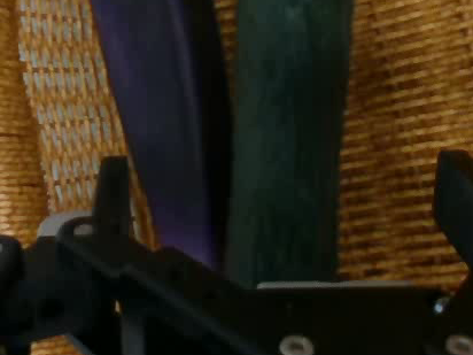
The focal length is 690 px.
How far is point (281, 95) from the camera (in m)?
0.222
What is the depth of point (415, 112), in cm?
25.0
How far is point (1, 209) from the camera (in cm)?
26.8
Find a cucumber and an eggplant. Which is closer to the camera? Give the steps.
Cucumber: at (299, 49), depth ≈ 22.1 cm
Eggplant: at (148, 26), depth ≈ 26.5 cm
Compare the depths: 22.1 < 26.5
Closer to the camera: cucumber
